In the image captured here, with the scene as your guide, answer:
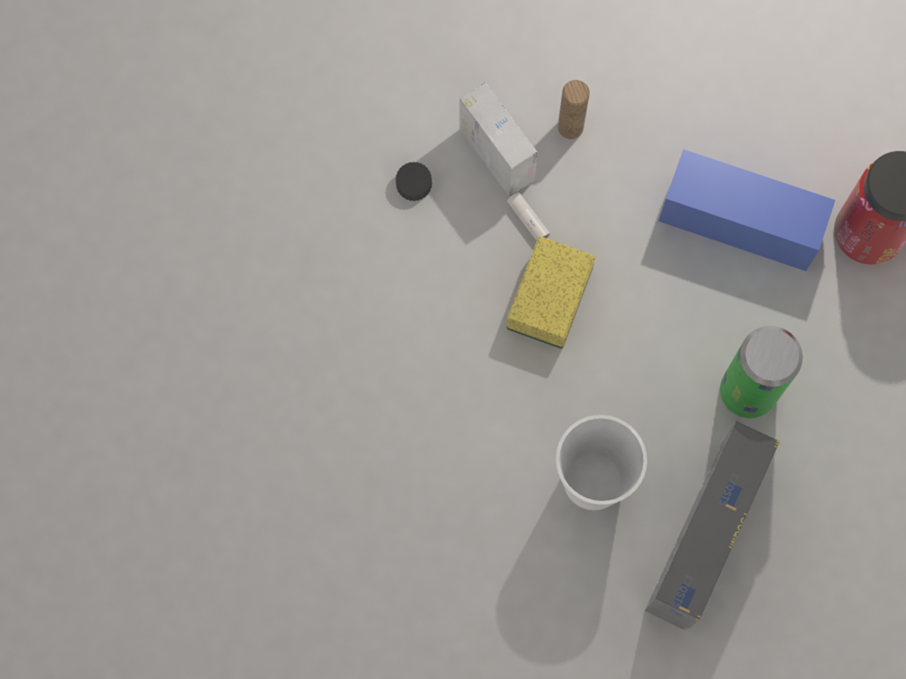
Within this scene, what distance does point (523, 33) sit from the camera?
1.751 metres

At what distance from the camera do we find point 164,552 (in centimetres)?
162.4

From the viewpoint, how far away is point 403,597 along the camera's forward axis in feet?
5.290

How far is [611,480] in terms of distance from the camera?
1634 millimetres

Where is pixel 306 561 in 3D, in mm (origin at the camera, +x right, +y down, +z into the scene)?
(-131, 199, 1621)

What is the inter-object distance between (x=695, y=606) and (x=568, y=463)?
7.29 inches

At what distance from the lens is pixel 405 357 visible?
166.9 cm

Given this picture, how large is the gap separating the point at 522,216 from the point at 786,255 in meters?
0.245

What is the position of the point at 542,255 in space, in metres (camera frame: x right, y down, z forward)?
(0.082, -0.077, 1.657)

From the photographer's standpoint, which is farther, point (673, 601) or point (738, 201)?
point (738, 201)

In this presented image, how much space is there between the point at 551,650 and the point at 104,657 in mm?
394

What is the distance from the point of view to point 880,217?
157.5cm

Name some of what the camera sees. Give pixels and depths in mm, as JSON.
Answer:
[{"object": "cap", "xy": [414, 181], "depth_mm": 1697}, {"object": "can", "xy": [761, 371], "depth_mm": 1526}]

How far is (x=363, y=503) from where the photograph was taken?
64.35 inches

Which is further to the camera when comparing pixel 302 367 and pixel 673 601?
pixel 302 367

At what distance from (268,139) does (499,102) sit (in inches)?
9.10

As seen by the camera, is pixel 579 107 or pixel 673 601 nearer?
pixel 673 601

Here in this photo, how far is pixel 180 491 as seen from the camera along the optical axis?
1.638 meters
